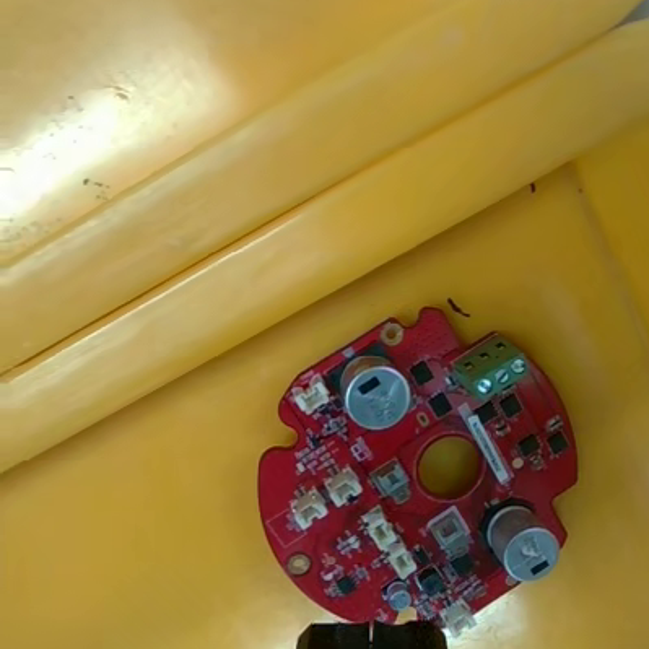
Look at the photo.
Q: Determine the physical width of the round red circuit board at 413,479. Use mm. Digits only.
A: 92
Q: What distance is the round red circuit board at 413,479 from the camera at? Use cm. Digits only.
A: 17.8
